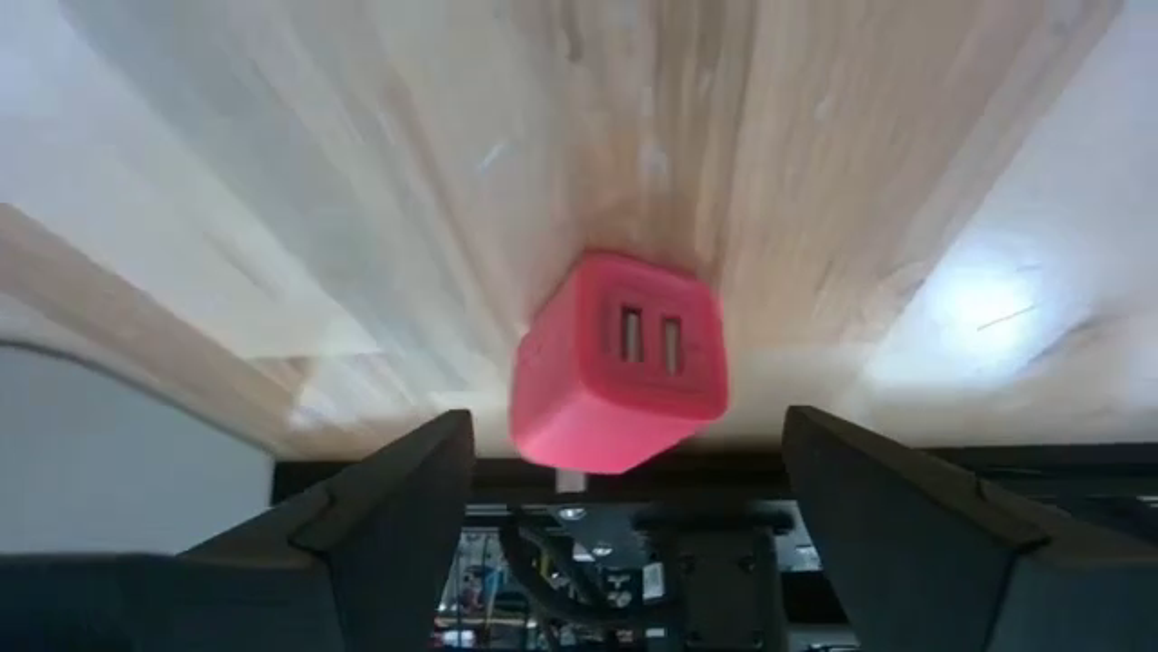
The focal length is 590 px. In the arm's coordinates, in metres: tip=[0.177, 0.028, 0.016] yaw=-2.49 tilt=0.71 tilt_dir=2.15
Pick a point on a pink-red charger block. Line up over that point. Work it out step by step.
Pink-red charger block: at (621, 363)
Spot straight below the gripper: (637, 421)
Offset right in the image ~ -0.004 m
Offset up in the image ~ 0.008 m
Image right, in the arm's axes = (cos(yaw), sin(yaw)) = (cos(-2.49), sin(-2.49)) = (-0.795, -0.606)
Image up, in the arm's axes = (-sin(yaw), cos(yaw)) = (0.606, -0.795)
Move = offset right * image right + offset up * image up = -0.004 * (-0.795, -0.606) + 0.008 * (0.606, -0.795) = (0.008, -0.004) m
New position = tip + move = (0.177, 0.028) + (0.008, -0.004) = (0.185, 0.024) m
Distance to move = sqrt(0.008**2 + (-0.004)**2) = 0.009 m
Lined up to begin with (within 0.02 m)? 0.009 < 0.02, so yes
